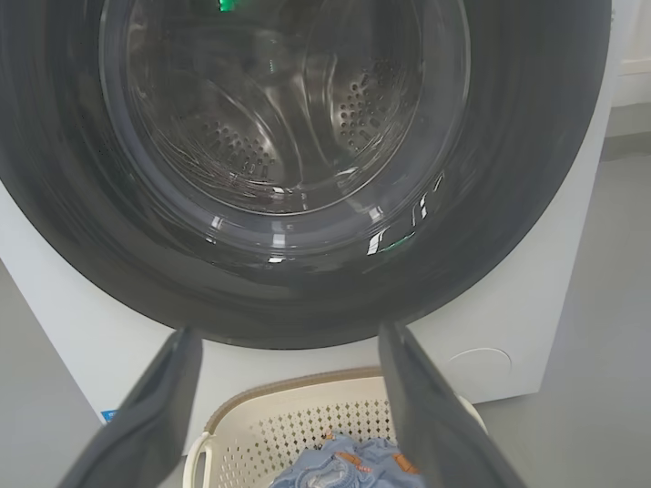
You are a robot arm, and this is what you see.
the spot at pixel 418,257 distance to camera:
17 inches
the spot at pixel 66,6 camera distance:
12 inches
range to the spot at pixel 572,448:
22 inches
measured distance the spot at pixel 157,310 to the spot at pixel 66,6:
10 inches
